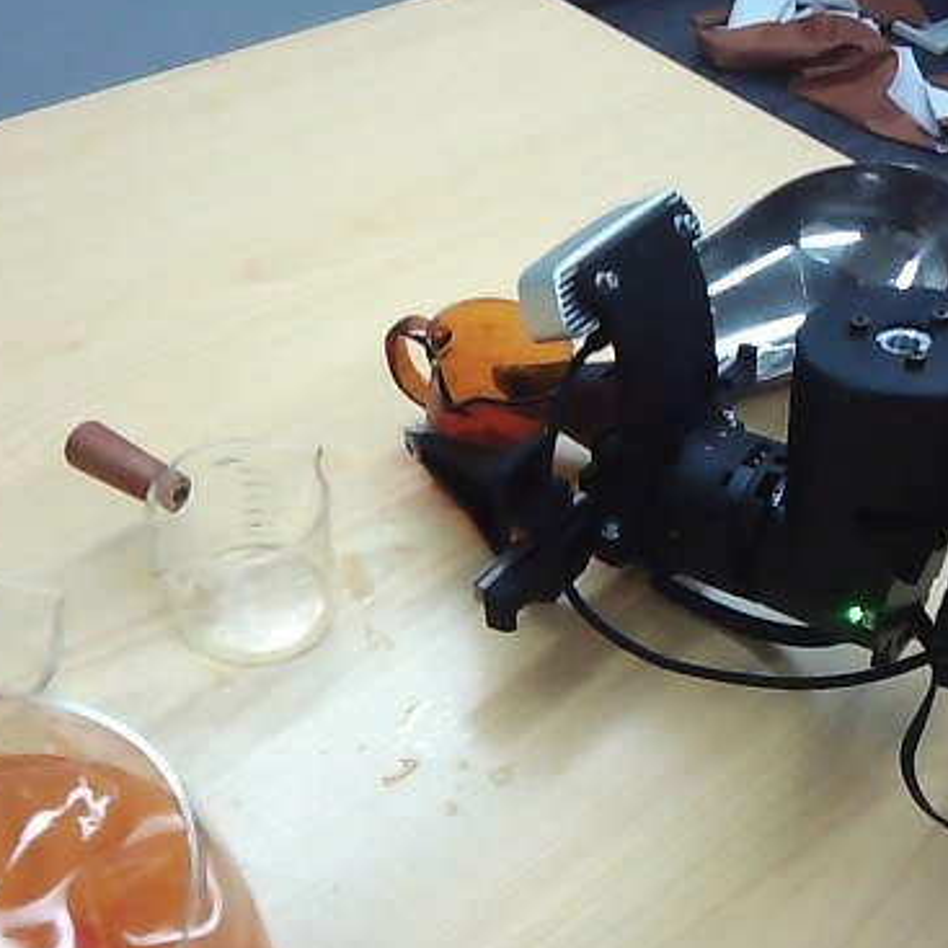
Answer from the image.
Input: How wide does the cup seen at (244, 556) measure? No need to be exact.
Output: Best guess: 6 centimetres.
